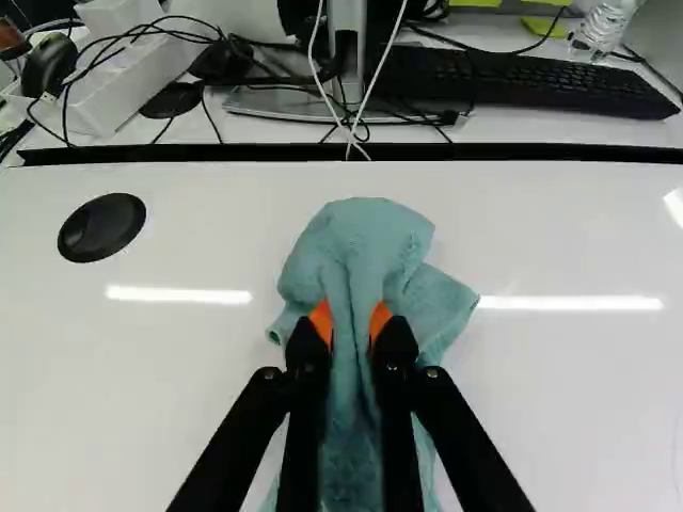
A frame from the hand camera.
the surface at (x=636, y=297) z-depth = 233 millimeters
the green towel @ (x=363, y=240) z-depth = 157 millimeters
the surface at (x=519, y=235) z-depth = 265 millimeters
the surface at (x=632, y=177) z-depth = 305 millimeters
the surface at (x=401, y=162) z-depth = 314 millimeters
